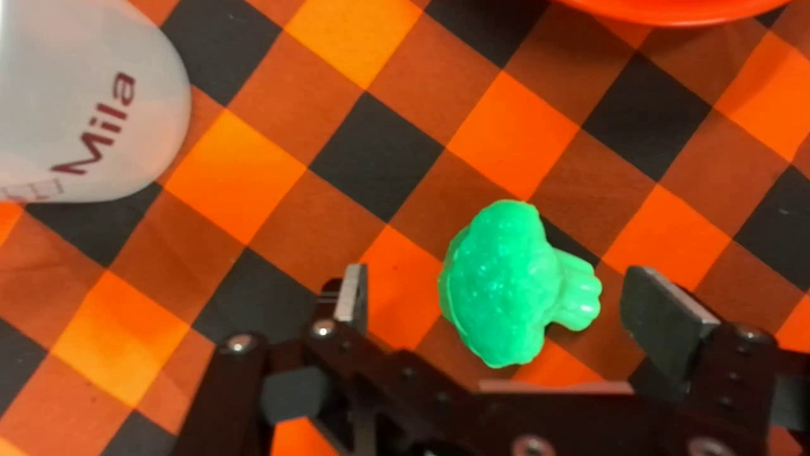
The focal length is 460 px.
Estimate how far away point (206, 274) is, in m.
0.201
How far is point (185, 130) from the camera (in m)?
0.195
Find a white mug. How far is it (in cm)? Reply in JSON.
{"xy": [95, 108], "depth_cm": 13.5}
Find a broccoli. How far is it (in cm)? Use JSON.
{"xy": [507, 285], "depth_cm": 15.7}
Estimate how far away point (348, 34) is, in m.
0.200
